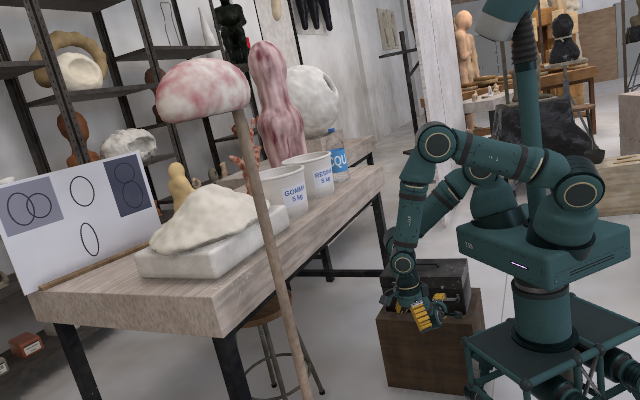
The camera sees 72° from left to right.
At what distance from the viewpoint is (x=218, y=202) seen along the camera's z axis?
5.149 ft

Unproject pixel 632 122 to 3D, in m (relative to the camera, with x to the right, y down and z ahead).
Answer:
(2.907, -0.721, 4.100)

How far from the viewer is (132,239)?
1.970 m

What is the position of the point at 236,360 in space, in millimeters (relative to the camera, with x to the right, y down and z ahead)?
(-271, 520, 1428)

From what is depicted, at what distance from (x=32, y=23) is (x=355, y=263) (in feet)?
9.156

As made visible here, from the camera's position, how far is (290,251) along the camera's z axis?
1.705 m

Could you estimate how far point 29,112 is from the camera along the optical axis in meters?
3.220

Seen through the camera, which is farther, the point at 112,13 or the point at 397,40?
the point at 397,40

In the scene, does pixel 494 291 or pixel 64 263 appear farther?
pixel 494 291

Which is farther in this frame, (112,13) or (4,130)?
(112,13)

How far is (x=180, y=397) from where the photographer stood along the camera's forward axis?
232.7 centimetres

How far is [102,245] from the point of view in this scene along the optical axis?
1.873 m

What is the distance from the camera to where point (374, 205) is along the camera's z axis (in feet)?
9.087

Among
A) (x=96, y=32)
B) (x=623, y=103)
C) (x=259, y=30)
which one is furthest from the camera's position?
(x=259, y=30)

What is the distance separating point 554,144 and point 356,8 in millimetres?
6629

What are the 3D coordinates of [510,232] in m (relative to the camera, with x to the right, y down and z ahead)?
(0.570, 0.097, 1.319)

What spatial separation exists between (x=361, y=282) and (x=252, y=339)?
902mm

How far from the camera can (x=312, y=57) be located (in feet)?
24.989

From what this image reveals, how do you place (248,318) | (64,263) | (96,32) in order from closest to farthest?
(248,318) → (64,263) → (96,32)

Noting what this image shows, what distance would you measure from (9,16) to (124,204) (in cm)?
237.8

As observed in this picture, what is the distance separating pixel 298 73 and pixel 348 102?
17.603ft

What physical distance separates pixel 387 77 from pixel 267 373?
10.057m

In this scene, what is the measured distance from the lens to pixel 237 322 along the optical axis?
1392 millimetres
